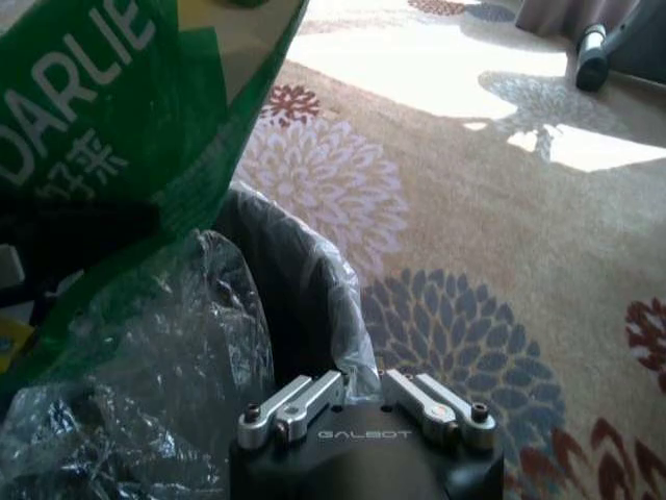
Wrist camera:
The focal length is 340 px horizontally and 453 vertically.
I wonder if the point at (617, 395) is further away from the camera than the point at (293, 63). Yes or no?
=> No.
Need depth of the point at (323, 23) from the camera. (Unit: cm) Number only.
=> 146.6
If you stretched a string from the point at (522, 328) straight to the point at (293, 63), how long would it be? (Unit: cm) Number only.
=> 99.0
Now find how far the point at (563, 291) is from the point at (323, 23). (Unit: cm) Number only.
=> 124.6
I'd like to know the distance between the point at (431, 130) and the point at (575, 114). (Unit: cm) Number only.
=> 51.1
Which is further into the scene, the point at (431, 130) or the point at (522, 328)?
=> point at (431, 130)
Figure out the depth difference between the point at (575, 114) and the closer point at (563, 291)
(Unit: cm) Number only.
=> 42.5
